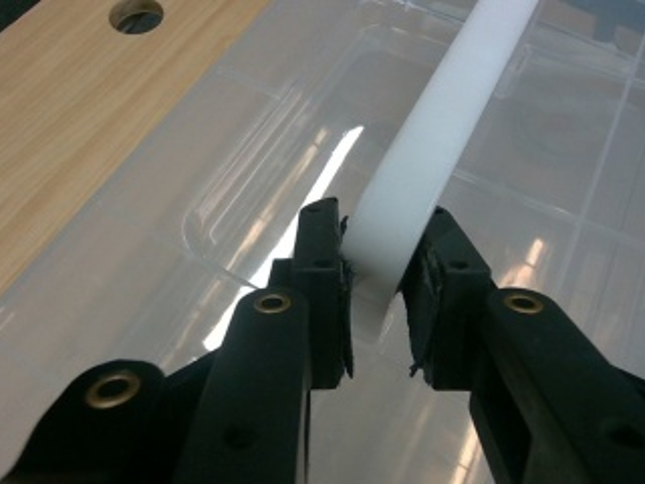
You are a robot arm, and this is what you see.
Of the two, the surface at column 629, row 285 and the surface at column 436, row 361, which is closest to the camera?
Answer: The surface at column 436, row 361, by the look of it.
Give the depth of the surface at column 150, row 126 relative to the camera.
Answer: 363 millimeters from the camera.
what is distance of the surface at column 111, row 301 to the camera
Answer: That's 305 millimeters.
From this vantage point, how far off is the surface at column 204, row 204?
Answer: I'd say 337 millimeters.
